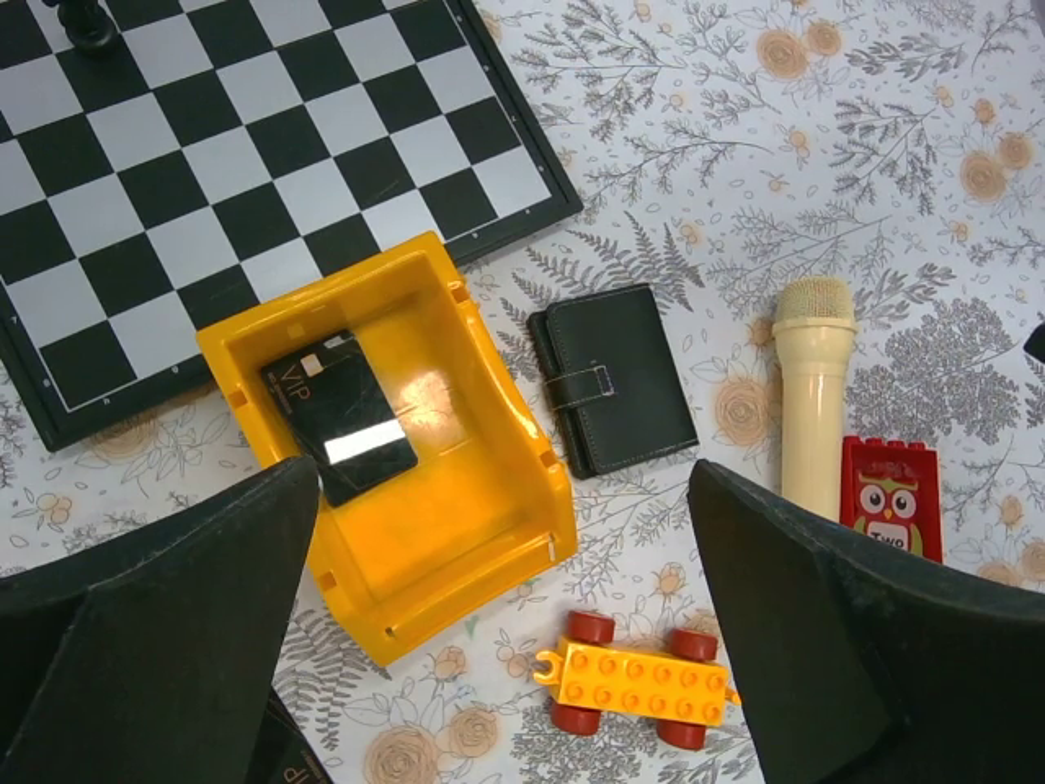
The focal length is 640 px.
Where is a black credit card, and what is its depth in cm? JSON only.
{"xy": [329, 396], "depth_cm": 35.3}
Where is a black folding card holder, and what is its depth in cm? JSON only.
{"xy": [604, 355], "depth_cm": 38.0}
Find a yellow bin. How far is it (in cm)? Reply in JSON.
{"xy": [444, 538], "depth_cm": 36.1}
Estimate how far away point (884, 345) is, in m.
0.441
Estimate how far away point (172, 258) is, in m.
0.335
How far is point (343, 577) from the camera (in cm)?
29.4
